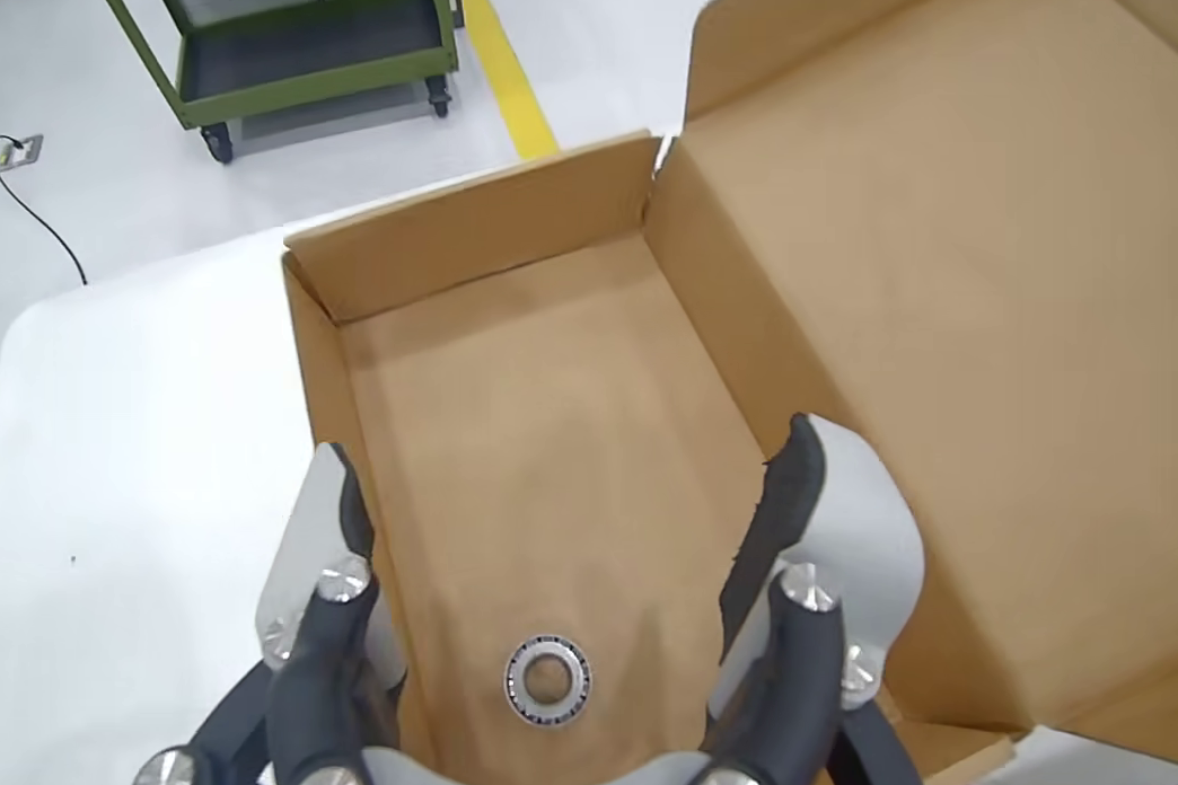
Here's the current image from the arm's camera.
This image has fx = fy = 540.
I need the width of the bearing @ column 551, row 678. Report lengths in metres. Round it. 0.04
